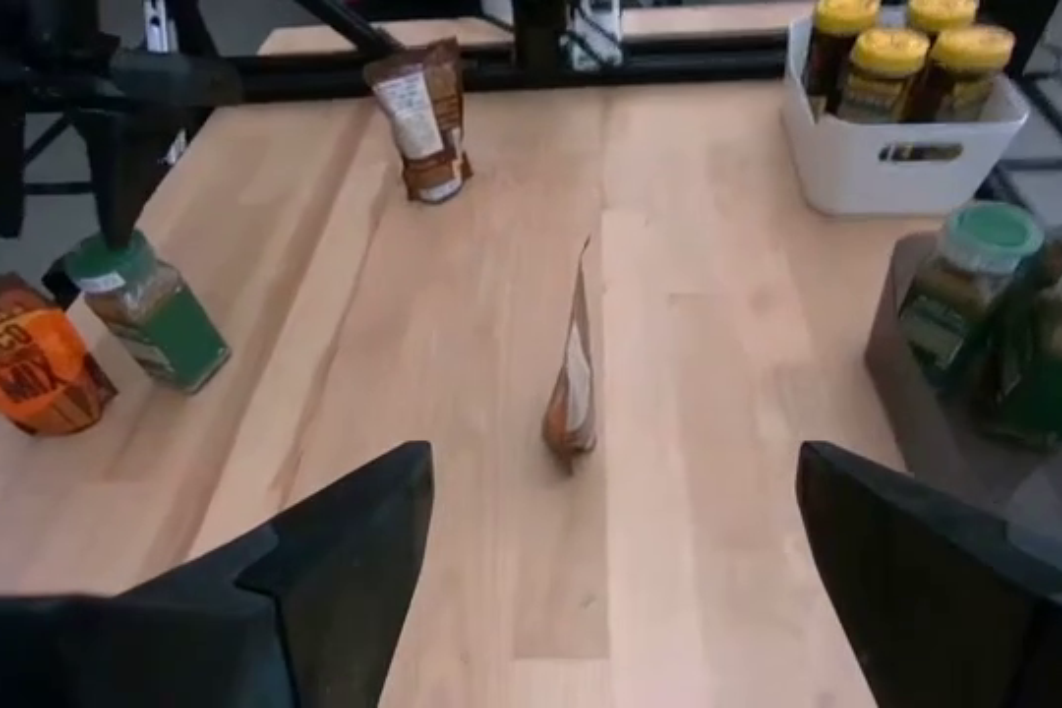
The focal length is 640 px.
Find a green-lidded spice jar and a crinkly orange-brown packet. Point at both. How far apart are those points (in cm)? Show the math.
Green-lidded spice jar: pixel (140, 297), depth ≈ 37.1 cm
Crinkly orange-brown packet: pixel (8, 362), depth ≈ 36.6 cm
Gap in the image plane ≈ 8.3 cm
Depth gap = 37.1 - 36.6 = 0.5 cm
Total distance = sqrt(gap in the image plane^2 + depth gap^2) = sqrt(8.3^2 + 0.5^2) = 8.3 cm
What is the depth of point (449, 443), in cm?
39.1
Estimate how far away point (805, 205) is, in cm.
51.7
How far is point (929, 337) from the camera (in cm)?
36.0
